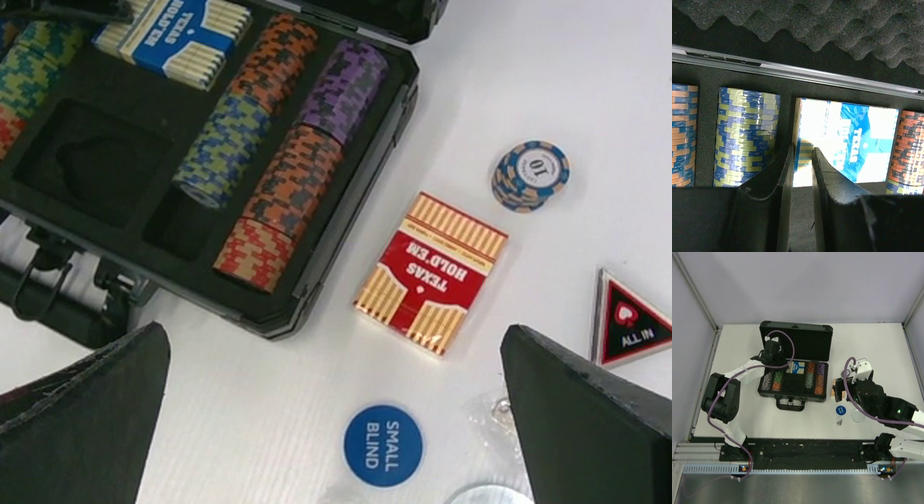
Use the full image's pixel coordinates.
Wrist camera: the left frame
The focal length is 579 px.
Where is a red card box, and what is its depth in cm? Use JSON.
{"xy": [432, 273], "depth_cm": 36.6}
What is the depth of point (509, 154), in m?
0.379
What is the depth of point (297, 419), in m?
0.364
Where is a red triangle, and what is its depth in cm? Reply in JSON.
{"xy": [634, 321], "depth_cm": 36.2}
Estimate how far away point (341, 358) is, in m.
0.374
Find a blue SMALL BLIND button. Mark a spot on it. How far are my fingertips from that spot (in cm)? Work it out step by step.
Where the fingertips would meet: at (335, 337), depth ≈ 14.9 cm
Blue SMALL BLIND button: at (381, 443), depth ≈ 35.4 cm
Ahead = object depth - fingertip depth = 35.4 - 14.9 = 20.5 cm
Right of the fingertips ≈ 2.3 cm
Down from the fingertips ≈ 9.3 cm
Straight-line distance = √(ahead² + right² + down²) = √(20.5² + 2.3² + 9.3²) = 22.6 cm
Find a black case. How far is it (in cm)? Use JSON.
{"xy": [277, 311], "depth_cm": 33.3}
